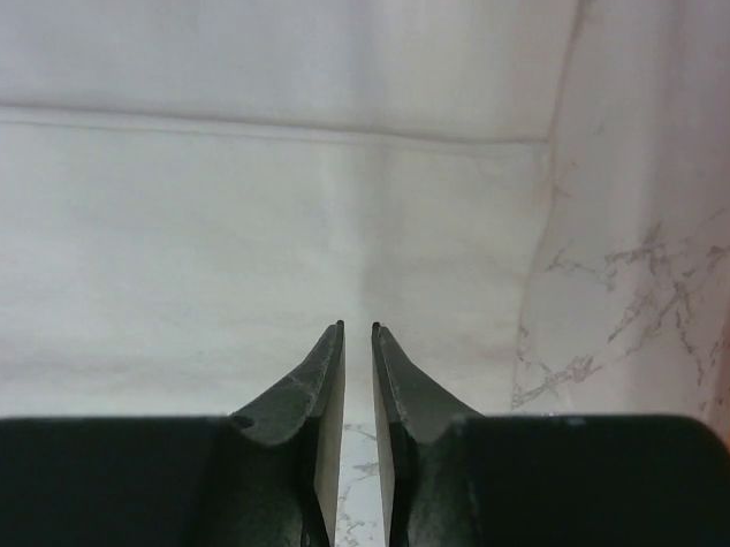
how far away is pixel x=245, y=251 from the white cloth at x=227, y=227
Reply in plain English.
distance from the white cloth at x=227, y=227 to pixel x=245, y=251 is roughly 0.5 inches
How distant is pixel x=135, y=134 from pixel x=390, y=301? Reply in plain English.
Measured in 3D, the distance from pixel x=390, y=301 to pixel x=135, y=134 is 4.5 inches.
How far from the camera would you say pixel x=282, y=432 is? Reply in plain English.
Pixel x=282, y=432 appears at a camera distance of 2.7 inches.
Estimate how far from the lens pixel x=196, y=197 is. Reply in plain English.
From the lens, pixel x=196, y=197 is about 6.6 inches away.
Guess how far the white cloth at x=227, y=227 is from the lens. Reply in plain English.
Measured from the camera, the white cloth at x=227, y=227 is 6.7 inches away.
Tell me whether pixel x=245, y=251 is closer to the camera than pixel x=374, y=407.
Yep
How far apart, point to point, are pixel x=374, y=407 and pixel x=603, y=234? Reply in plain English.
Going straight from pixel x=374, y=407 to pixel x=603, y=234 covers 4.7 inches.
i need the depth for pixel x=603, y=234
Reply in plain English.
The camera is separated from pixel x=603, y=234 by 7.0 inches.
